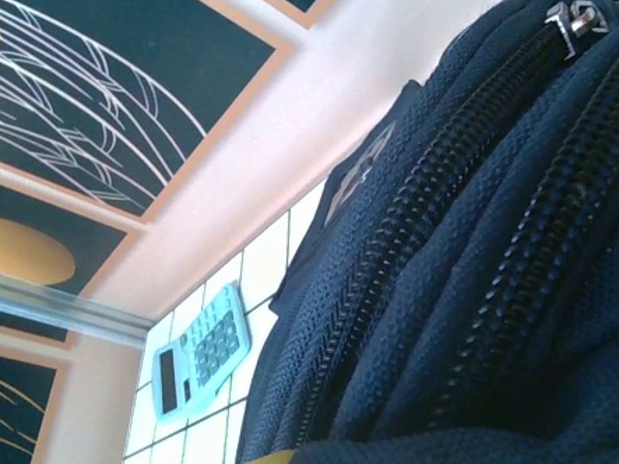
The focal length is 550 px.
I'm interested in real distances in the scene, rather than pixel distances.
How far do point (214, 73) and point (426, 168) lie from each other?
46.5 centimetres

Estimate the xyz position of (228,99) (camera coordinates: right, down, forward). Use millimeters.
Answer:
(-77, -126, 543)

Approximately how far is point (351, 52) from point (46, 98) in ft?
0.975

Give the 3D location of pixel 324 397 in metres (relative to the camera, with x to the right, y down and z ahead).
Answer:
(0.002, 0.025, 0.082)

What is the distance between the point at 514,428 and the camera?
68mm

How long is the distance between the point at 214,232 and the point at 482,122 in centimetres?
64.0

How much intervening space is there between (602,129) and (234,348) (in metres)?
0.528

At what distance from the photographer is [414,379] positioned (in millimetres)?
70

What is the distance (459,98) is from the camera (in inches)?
3.72

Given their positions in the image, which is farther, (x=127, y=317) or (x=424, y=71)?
(x=127, y=317)

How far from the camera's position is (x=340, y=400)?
7.9 centimetres

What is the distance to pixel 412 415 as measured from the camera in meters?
0.068

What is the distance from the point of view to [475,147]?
0.088 m

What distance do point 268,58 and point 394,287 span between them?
0.455 m

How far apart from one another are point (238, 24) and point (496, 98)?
0.426m

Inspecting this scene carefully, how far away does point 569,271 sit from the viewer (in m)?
0.070

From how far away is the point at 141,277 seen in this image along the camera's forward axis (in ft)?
2.644

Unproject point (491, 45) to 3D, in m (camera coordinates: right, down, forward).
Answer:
(0.033, -0.034, 0.101)

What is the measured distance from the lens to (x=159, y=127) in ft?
1.888

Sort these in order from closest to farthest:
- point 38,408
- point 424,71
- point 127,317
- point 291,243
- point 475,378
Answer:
point 475,378 → point 424,71 → point 291,243 → point 38,408 → point 127,317

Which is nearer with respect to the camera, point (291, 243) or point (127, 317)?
point (291, 243)

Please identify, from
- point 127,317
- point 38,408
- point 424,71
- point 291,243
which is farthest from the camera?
point 127,317
